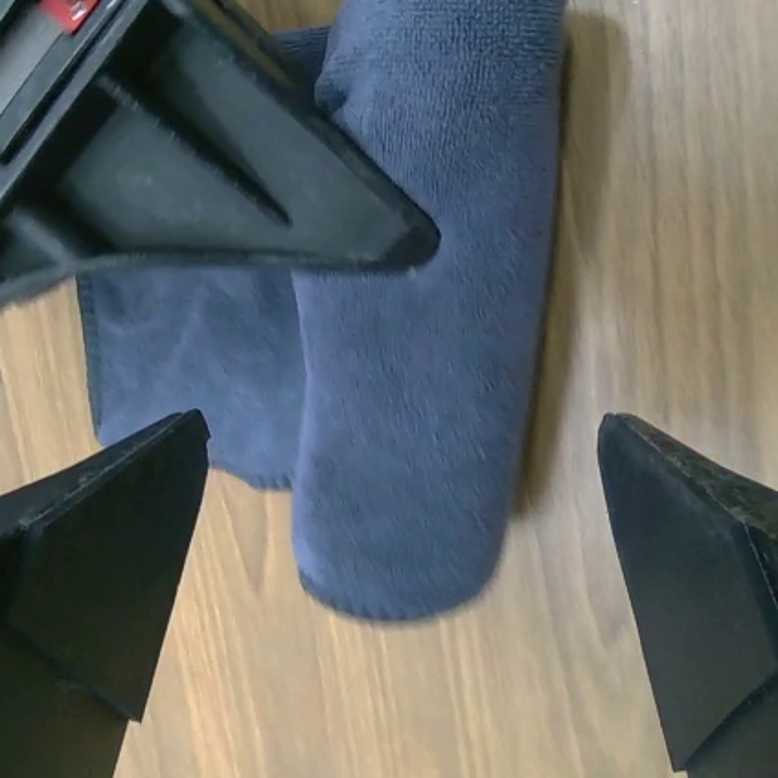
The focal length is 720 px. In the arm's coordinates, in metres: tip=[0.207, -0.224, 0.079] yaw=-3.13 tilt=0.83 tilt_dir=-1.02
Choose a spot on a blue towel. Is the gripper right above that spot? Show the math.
Blue towel: pixel (374, 392)
Going straight down, the gripper lands at: (480, 384)
Error right in the picture ≈ -0.023 m
Error up in the picture ≈ -0.003 m
Picture right, in the arm's axes = (cos(yaw), sin(yaw)) = (cos(-3.13), sin(-3.13)) = (-1.000, -0.012)
Picture up, in the arm's axes = (-sin(yaw), cos(yaw)) = (0.012, -1.000)
Move = error right · picture right + error up · picture up = -0.023 · (-1.000, -0.012) + (-0.003) · (0.012, -1.000) = (0.023, 0.003) m
Target = tip + move = (0.207, -0.224) + (0.023, 0.003) = (0.230, -0.221) m
Distance to move = √(0.023² + 0.003²) = 0.023 m
Lined up (within 0.02 m)? 0.023 ≥ 0.02, so no
